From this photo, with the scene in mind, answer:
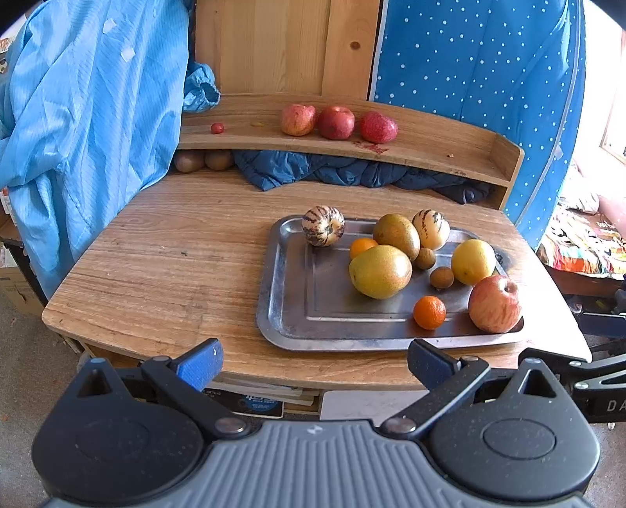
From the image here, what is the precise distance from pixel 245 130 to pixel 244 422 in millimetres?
539

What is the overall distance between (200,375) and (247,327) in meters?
0.158

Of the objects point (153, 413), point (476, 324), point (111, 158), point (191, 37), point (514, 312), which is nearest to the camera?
point (153, 413)

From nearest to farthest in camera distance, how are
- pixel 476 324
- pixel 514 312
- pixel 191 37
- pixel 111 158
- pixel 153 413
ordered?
pixel 153 413, pixel 514 312, pixel 476 324, pixel 111 158, pixel 191 37

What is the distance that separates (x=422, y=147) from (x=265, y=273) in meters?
0.421

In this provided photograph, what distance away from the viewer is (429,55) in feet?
1.314

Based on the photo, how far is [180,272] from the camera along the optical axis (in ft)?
1.012

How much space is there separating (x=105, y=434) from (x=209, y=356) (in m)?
0.071

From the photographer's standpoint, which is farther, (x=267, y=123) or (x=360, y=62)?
(x=267, y=123)

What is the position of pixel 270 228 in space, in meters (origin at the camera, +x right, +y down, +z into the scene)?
(-0.060, -0.056, 0.384)

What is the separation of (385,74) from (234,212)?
0.387 metres

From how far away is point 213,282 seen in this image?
0.992 feet

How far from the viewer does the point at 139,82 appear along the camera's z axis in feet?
1.084

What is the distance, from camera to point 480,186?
491 millimetres

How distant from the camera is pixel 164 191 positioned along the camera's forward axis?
1.448ft

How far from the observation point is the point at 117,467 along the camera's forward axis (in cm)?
3.8

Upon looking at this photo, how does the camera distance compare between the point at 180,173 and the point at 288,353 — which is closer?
the point at 288,353

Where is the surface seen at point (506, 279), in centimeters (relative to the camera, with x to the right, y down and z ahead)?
(20.4, 1.1, 26.3)

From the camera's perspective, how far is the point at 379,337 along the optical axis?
10.62 inches

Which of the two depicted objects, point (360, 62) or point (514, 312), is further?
point (360, 62)

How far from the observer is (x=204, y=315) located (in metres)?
0.269

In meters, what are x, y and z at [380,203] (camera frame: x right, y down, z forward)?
(0.106, -0.110, 0.461)

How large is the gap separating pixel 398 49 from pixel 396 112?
0.132 meters
